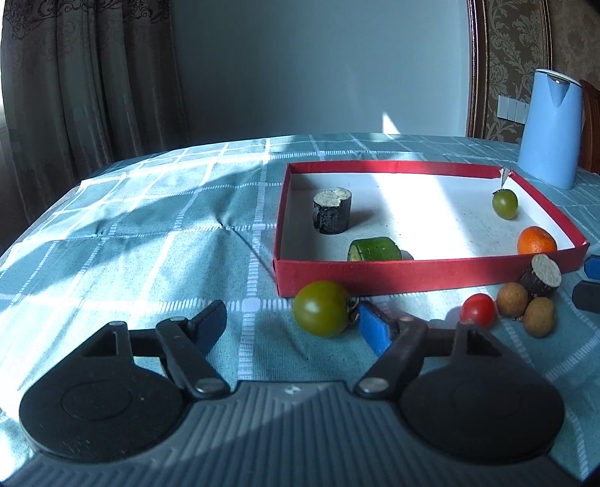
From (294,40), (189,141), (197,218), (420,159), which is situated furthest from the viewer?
(189,141)

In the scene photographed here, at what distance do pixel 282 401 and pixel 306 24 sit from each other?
117.1cm

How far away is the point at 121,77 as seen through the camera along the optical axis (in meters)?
0.705

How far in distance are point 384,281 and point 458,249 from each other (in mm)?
104

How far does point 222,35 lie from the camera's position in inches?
36.15

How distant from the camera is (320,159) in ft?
1.406

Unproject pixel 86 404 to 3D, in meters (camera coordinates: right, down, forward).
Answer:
(-0.048, 0.038, 0.042)

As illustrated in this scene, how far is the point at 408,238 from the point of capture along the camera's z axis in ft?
0.786

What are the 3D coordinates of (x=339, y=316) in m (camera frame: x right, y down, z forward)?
(0.026, 0.044, 0.149)

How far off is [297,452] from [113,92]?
1.046 metres

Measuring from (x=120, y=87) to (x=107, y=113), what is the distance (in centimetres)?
10.0

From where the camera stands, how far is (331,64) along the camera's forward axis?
925 millimetres

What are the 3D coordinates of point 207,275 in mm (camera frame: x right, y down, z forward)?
(-66, 30, 212)

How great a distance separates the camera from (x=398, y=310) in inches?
6.89

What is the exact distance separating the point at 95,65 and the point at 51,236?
717mm

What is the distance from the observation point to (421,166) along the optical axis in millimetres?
319

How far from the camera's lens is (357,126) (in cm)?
104.0

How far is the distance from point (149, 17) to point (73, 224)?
3.453 feet

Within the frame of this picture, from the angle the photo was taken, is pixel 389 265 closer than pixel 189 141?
Yes

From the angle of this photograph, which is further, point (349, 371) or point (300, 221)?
point (300, 221)

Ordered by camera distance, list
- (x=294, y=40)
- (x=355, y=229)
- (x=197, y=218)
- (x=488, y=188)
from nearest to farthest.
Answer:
(x=355, y=229) < (x=197, y=218) < (x=488, y=188) < (x=294, y=40)

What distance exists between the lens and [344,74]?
93.7 cm
